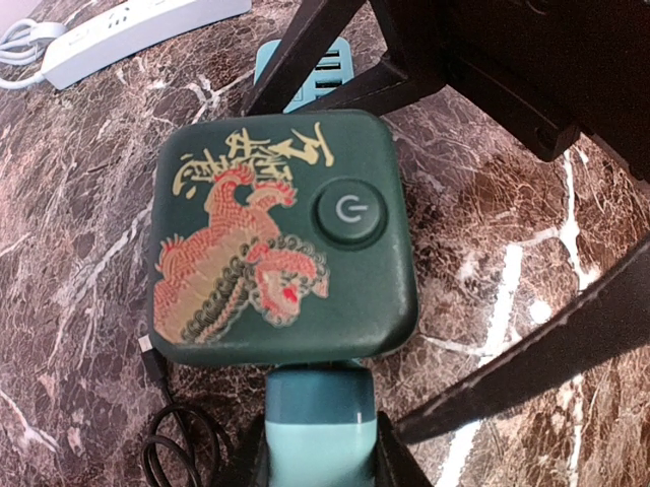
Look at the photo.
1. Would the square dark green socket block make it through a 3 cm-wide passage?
No
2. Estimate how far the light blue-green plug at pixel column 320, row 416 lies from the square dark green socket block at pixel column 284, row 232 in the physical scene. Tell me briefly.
Straight line: 4.2 cm.
